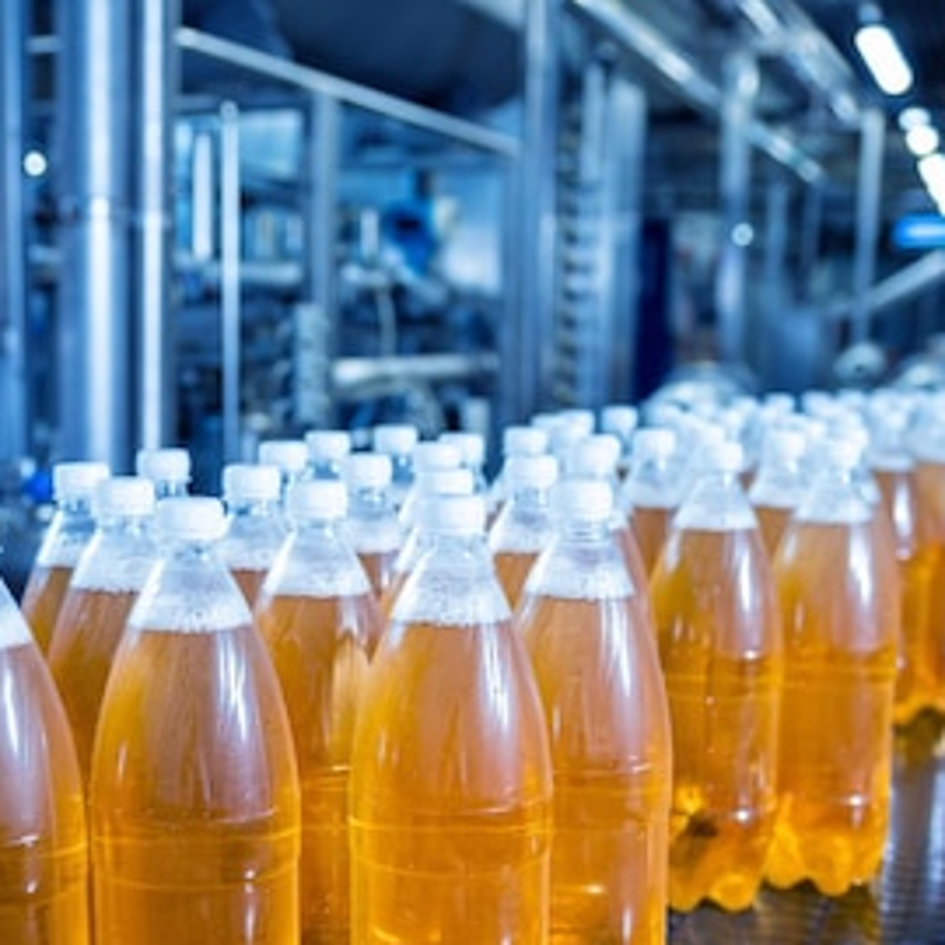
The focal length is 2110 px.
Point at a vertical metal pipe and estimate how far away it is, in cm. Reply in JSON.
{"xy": [229, 278], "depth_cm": 252.2}
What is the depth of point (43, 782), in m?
0.899
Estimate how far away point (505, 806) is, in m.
0.945
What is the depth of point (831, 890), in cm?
119.5
